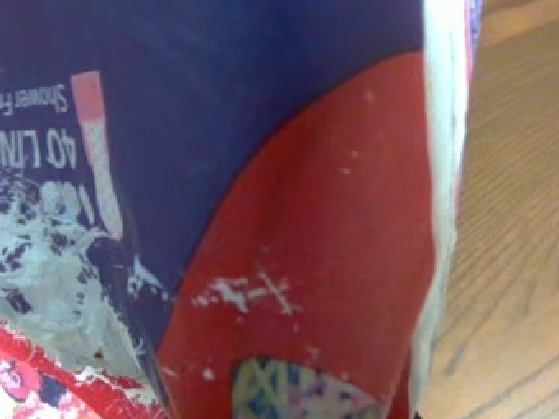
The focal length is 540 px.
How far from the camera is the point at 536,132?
1.128 feet

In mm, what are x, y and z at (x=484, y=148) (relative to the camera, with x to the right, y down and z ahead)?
(123, -37, 319)

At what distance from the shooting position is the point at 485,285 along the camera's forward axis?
333 mm

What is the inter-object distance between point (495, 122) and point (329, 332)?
31.7 centimetres

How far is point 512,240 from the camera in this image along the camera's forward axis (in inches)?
13.46

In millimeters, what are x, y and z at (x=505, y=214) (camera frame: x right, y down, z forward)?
(142, 3, 336)

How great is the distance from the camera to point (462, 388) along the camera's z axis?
33.2 centimetres

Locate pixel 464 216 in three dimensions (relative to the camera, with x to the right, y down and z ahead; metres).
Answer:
(0.109, 0.004, 0.316)

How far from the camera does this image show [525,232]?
34.8cm

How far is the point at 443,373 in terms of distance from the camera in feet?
1.05

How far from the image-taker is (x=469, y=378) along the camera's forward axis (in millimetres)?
334

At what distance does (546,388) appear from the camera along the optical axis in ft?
1.25

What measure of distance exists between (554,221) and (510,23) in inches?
5.36

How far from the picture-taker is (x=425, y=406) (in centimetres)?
31.5
